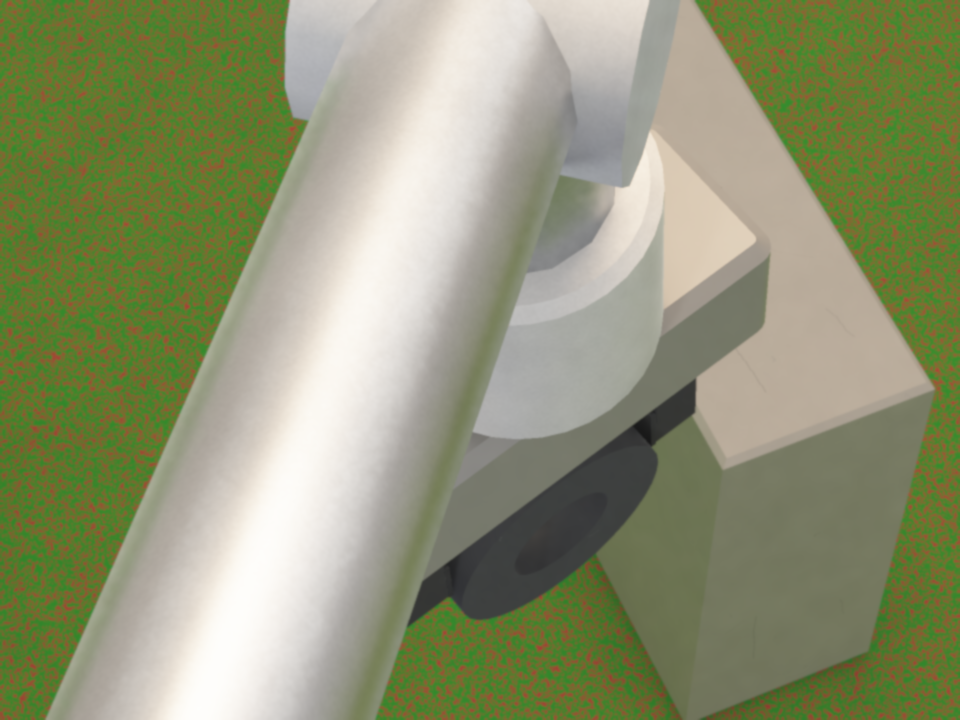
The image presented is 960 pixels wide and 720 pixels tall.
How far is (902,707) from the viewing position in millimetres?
1853

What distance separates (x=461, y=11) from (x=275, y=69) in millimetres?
1646

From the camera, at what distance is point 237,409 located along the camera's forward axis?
0.441 metres

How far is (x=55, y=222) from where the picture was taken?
206.1 cm

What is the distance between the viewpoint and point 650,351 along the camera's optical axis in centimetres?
65.0

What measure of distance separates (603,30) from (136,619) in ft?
0.512

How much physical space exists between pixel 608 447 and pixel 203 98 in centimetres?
141.4

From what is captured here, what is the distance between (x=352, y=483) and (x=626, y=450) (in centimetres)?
32.4

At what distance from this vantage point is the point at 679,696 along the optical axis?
183.0 centimetres

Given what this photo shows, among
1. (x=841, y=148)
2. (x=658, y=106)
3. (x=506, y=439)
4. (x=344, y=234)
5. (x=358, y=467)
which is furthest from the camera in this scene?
(x=841, y=148)

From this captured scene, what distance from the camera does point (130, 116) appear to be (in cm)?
211.4

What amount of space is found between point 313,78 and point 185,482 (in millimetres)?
122

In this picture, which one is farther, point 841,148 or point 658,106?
point 841,148

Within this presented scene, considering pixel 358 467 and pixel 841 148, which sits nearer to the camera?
pixel 358 467

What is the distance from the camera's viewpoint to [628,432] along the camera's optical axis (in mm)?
758

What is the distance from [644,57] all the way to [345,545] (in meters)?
0.139

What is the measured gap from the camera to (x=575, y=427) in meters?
0.649

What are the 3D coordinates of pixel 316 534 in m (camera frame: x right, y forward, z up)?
(-0.024, 0.424, -0.026)

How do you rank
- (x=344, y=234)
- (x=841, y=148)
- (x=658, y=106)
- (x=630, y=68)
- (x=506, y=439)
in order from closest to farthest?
(x=344, y=234) < (x=630, y=68) < (x=506, y=439) < (x=658, y=106) < (x=841, y=148)

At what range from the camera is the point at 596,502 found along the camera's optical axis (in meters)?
0.777

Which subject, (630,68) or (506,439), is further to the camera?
(506,439)

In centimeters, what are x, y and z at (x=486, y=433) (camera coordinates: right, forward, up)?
(0.1, 64.8, -1.7)

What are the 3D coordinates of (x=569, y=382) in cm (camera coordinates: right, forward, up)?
(2.0, 62.6, -0.5)
